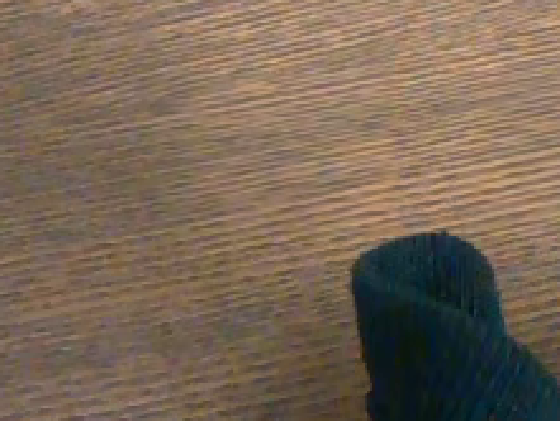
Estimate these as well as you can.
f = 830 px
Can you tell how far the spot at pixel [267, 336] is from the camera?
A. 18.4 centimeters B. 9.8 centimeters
A

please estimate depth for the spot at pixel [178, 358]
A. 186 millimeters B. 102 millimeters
A

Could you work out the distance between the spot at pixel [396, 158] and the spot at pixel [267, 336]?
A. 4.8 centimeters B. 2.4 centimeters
A

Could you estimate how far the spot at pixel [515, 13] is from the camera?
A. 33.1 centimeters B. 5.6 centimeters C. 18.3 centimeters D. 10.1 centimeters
C

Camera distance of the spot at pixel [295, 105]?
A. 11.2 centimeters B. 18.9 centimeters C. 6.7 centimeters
B

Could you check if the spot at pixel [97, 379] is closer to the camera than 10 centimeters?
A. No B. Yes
A

